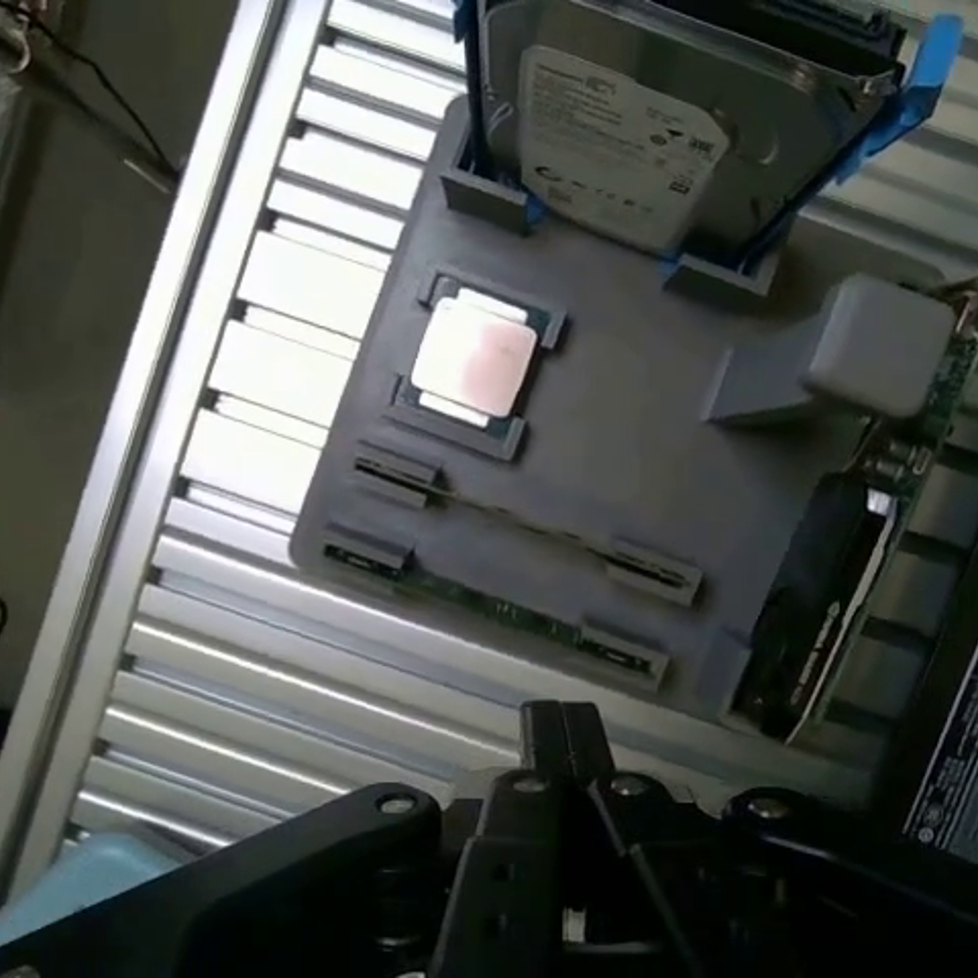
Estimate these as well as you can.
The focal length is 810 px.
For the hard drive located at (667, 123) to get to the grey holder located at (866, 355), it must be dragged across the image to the right.
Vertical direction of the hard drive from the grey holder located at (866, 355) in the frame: up
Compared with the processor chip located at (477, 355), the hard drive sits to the right in the photo.
